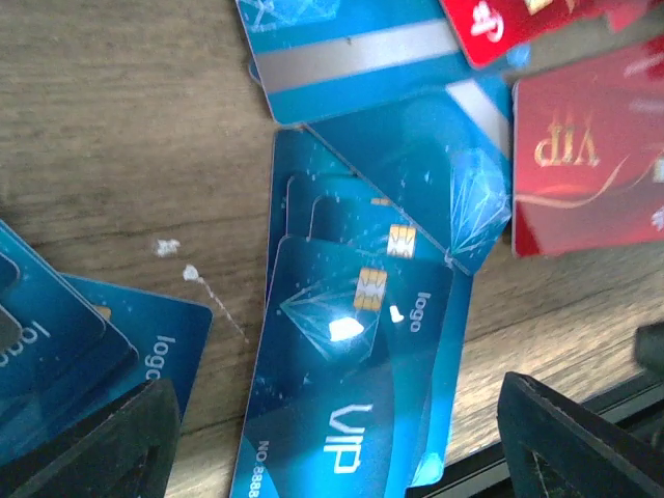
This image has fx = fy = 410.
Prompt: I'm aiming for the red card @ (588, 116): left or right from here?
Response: From what I can see, right.

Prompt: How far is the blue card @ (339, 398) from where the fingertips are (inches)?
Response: The blue card @ (339, 398) is 0.7 inches away.

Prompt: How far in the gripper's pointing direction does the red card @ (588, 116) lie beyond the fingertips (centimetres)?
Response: Roughly 6.8 centimetres ahead of the tips.

